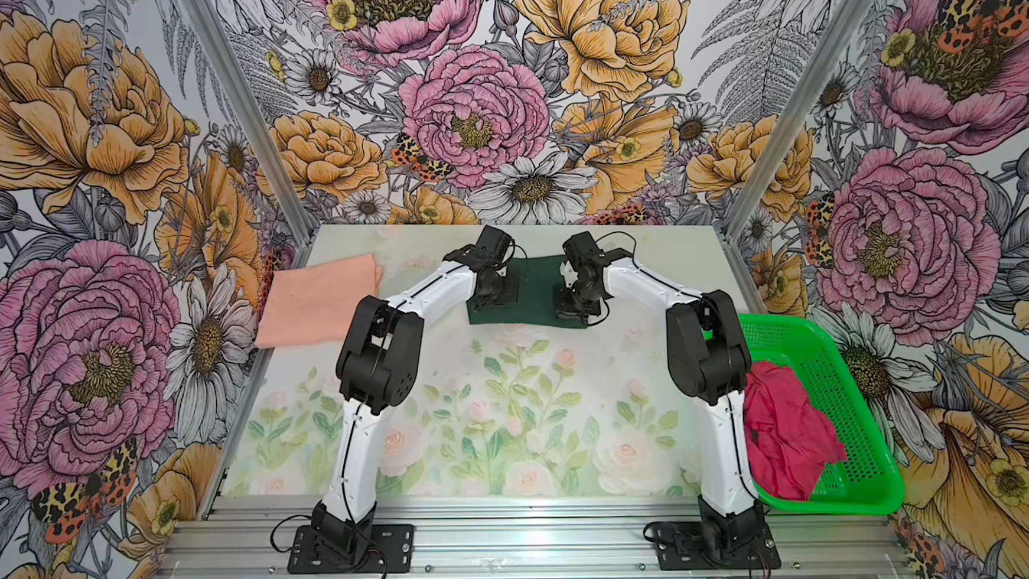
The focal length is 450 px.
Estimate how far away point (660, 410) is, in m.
0.91
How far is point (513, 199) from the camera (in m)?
1.20
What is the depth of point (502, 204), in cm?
121.4
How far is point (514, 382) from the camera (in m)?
0.95
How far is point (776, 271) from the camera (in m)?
1.09
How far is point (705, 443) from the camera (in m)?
0.62
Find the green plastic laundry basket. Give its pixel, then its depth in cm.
(869, 481), 78.4 cm
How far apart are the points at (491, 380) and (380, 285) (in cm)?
38.2
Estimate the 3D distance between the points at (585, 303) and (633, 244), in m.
0.16
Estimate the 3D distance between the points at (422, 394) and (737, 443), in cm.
58.3
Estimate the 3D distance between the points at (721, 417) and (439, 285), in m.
0.44
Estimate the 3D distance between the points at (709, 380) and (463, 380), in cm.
51.2
